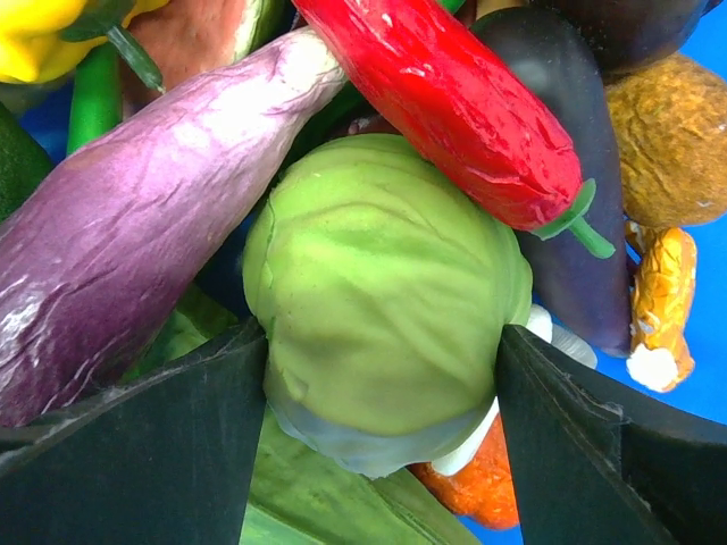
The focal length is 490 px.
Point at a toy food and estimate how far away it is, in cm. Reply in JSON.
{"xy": [44, 312], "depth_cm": 9.4}
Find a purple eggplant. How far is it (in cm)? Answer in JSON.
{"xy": [529, 36], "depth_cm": 10.9}
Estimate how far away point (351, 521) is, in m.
0.161
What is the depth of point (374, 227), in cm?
10.5
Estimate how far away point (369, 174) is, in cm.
11.0
